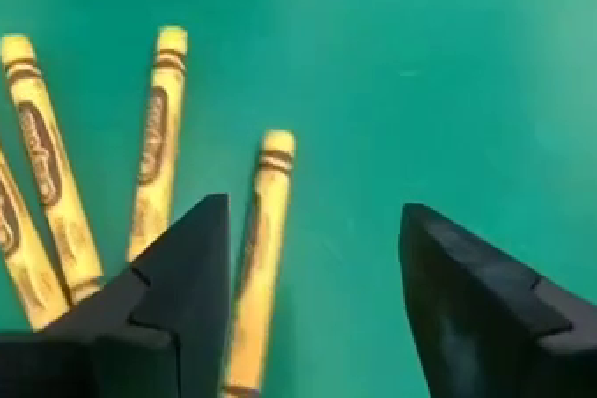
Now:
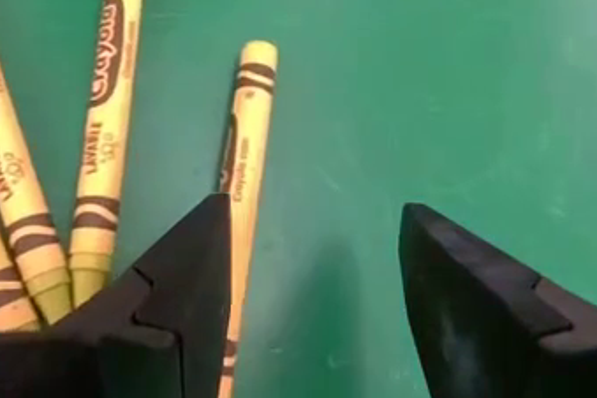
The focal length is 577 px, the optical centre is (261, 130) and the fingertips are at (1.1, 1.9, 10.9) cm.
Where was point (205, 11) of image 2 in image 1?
[233, 103]
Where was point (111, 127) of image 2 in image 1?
[156, 204]
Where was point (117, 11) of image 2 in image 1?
[162, 103]
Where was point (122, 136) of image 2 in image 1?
[165, 212]
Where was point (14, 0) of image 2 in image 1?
[76, 93]
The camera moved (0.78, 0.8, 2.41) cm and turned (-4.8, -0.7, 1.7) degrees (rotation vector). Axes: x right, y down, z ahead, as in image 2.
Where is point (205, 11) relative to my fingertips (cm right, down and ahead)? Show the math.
In image 1: (233, 103)
Lens distortion: small
Without the rotation = (233, 103) rotated by (4.8, 0.7, -1.7) degrees = (238, 55)
Shift in y = 55 - 11 = 44 px
Pixels from centre = 55 - 130 = -75 px
Depth = (focal length * move down - pixels from centre * move ahead) / shift = (577 * 0.8 - (-75) * 2.41) / 44 = (461.6 - (-180.75)) / 44 = 642.35 / 44 = 14.6 cm
Right of the camera = (x - centre x) * depth / focal length = (205 - 261) * 14.6 / 577 = -1.4 cm
Down from the camera = (y - centre y) * depth / focal length = (11 - 130) * 14.6 / 577 = -3.0 cm
Offset = (right, down, depth) - fingertips = (-1.4, -3.0, 14.6) - (1.1, 1.9, 10.9) = (-2.5, -4.9, 3.7) cm
Between the fingers? no
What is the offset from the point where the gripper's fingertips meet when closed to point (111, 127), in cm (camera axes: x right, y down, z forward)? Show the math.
In image 1: (156, 204)
Lens distortion: small
Without the rotation = (156, 204) rotated by (4.8, 0.7, -1.7) degrees = (166, 158)
Shift in x = 166 - 111 = 55 px
Pixels from centre = 166 - 261 = -95 px
Depth = (focal length * move right - pixels from centre * move ahead) / shift = (577 * 0.78 - (-95) * 2.41) / 55 = (450.06 - (-228.95)) / 55 = 679.01 / 55 = 12.3 cm
Right of the camera = (x - centre x) * depth / focal length = (111 - 261) * 12.3 / 577 = -3.2 cm
Down from the camera = (y - centre y) * depth / focal length = (127 - 130) * 12.3 / 577 = -0.1 cm
Offset = (right, down, depth) - fingertips = (-3.2, -0.1, 12.3) - (1.1, 1.9, 10.9) = (-4.3, -2.0, 1.4) cm
Between the fingers? no
